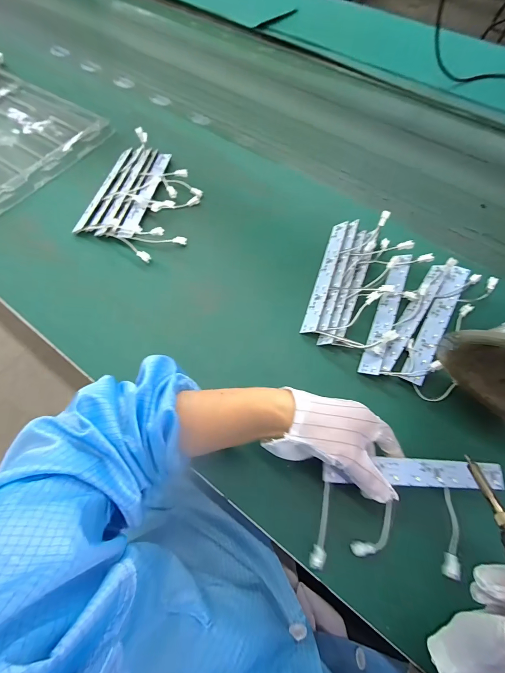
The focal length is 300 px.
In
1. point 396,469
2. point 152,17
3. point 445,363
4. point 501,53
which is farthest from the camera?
point 152,17

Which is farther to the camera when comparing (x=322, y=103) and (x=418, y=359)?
(x=322, y=103)

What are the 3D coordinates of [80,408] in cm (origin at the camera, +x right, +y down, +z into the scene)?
(-15.0, 6.3, 26.5)

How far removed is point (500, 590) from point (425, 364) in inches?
8.22

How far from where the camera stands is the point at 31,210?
48.8 centimetres

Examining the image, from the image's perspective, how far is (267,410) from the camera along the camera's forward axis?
0.871 feet

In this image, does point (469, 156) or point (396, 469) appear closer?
point (396, 469)

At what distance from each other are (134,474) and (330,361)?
253 millimetres

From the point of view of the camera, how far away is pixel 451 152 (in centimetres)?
59.4

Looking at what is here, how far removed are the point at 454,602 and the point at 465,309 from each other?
1.067 feet

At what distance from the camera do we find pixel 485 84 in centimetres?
65.0

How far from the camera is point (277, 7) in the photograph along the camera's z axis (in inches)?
34.76

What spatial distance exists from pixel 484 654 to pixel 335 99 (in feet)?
2.967

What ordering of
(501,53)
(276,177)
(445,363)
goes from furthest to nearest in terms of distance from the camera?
(501,53) → (276,177) → (445,363)

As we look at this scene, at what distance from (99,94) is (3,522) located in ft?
2.501

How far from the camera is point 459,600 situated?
0.906 ft

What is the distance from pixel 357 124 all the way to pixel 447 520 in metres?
0.768

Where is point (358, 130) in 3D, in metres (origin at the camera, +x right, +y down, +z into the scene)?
(0.240, -0.468, 0.685)

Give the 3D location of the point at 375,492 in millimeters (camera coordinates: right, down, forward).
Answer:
(110, 140, 271)

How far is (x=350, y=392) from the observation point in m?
0.373

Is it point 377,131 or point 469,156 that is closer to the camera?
point 469,156

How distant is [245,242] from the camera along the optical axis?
1.591ft

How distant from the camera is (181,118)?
1.951ft
